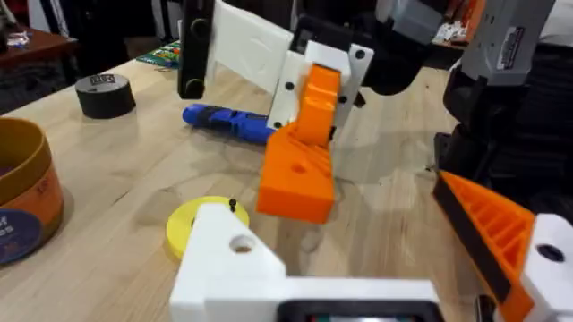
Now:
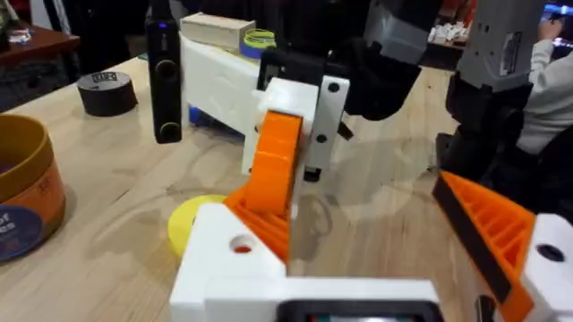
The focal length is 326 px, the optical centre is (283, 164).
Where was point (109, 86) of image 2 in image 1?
[107, 88]
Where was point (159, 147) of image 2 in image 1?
[157, 148]
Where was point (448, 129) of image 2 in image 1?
[447, 128]
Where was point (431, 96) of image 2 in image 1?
[429, 95]
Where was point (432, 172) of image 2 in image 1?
[431, 171]
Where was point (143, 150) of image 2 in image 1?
[141, 152]
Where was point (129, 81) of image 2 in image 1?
[127, 83]
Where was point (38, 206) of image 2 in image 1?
[36, 208]
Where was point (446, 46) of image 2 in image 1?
[443, 45]
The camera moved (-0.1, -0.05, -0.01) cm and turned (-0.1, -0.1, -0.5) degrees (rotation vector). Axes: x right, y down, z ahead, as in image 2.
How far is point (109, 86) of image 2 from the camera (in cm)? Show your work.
Same point in image 1: (107, 88)
Lens distortion: small
Corrected for the turn = (107, 88) rotated by (0.1, 0.1, 0.5) degrees = (108, 86)
Parallax in x = 108 - 109 = -1 px, too small to triangulate
Estimated depth ≈ 55.6 cm
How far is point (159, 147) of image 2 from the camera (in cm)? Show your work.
Same point in image 1: (157, 148)
Lens distortion: small
Corrected for the turn = (157, 148) rotated by (0.1, 0.1, 0.5) degrees = (158, 146)
Parallax in x = 158 - 159 = -1 px, too small to triangulate
Estimated depth ≈ 49.8 cm
